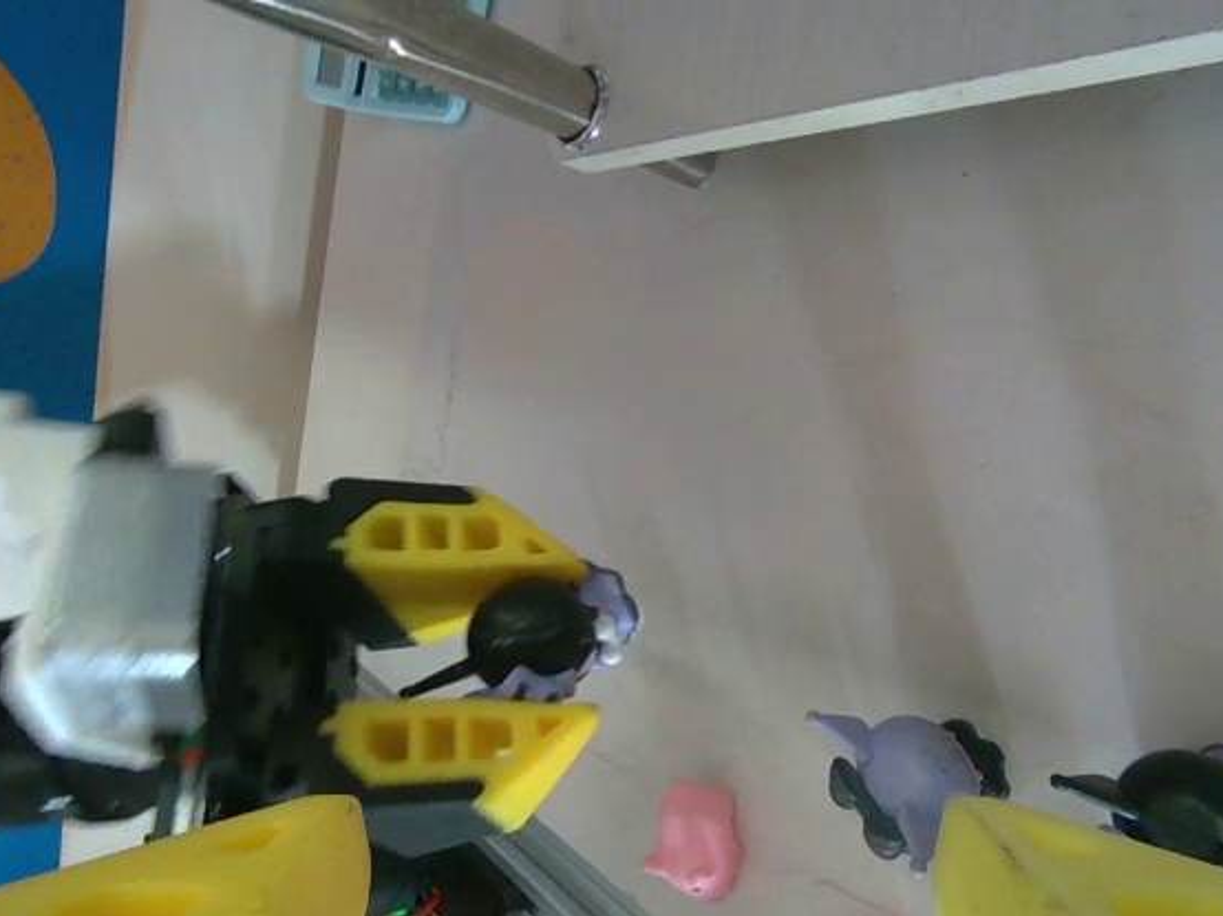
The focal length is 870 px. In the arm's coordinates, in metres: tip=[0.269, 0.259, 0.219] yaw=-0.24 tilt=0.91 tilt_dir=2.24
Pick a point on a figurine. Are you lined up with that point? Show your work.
Figurine: pixel (917, 762)
Going straight down, the gripper lands at: (1180, 673)
Gap right in the picture ≈ -0.055 m
Gap up in the picture ≈ -0.026 m
Picture right, in the arm's axes = (cos(yaw), sin(yaw)) = (cos(-0.24), sin(-0.24)) = (0.971, -0.238)
Picture up, in the arm's axes = (-sin(yaw), cos(yaw)) = (0.238, 0.971)
Move = gap right × picture right + gap up × picture up = -0.055 × (0.971, -0.238) + (-0.026) × (0.238, 0.971) = (-0.060, -0.012) m
Target = tip + move = (0.269, 0.259) + (-0.060, -0.012) = (0.209, 0.247) m
Distance to move = √((-0.060)² + (-0.012)²) = 0.061 m
Lined up (within 0.02 m)? 0.061 ≥ 0.02, so no
